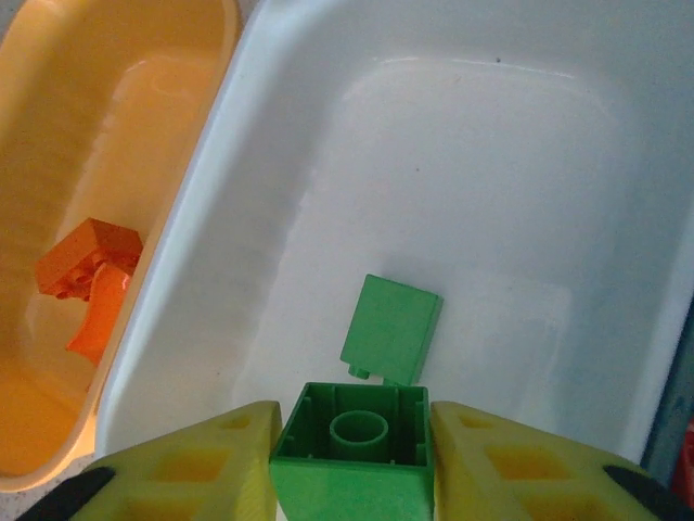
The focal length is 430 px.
Would it be false to say the green brick at (396, 315) is to the left of the orange lego at (66, 270) from the camera's view?
[A] yes [B] no

[A] yes

Does moving the green brick at (396, 315) a short way to the left in the image take it farther from the orange lego at (66, 270)?
[A] no [B] yes

[A] no

